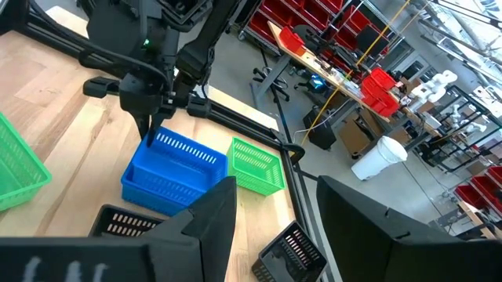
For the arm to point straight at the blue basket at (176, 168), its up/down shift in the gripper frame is 17.3 cm down.
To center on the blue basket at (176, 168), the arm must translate left.
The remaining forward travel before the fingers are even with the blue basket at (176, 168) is 36.1 cm.
